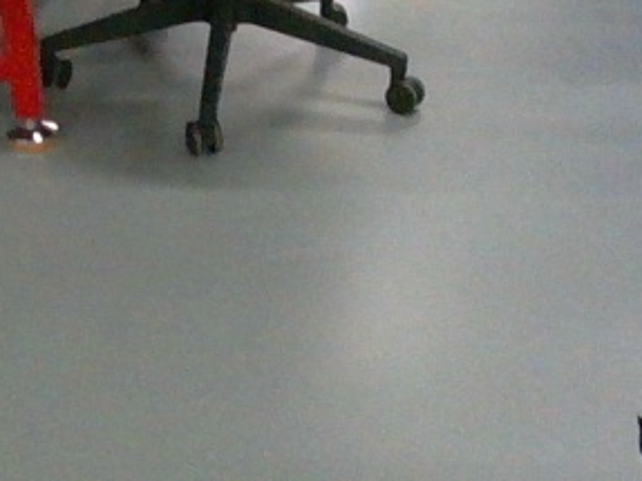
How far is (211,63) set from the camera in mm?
1384

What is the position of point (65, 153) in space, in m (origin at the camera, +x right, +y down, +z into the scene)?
(-0.391, -0.134, 1.341)

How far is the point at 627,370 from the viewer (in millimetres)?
1021

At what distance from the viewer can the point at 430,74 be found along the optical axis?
167.4 centimetres

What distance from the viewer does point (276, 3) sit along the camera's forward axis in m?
1.519

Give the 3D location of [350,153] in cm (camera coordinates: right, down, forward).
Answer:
(4.2, -13.4, 139.6)

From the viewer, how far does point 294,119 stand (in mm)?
1486

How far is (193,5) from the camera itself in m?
1.492

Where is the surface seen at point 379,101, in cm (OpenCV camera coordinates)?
(9.7, -23.9, 156.5)

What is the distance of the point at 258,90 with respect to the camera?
157.6cm

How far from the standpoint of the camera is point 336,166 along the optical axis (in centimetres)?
135.8

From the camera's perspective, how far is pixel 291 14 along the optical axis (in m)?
1.519
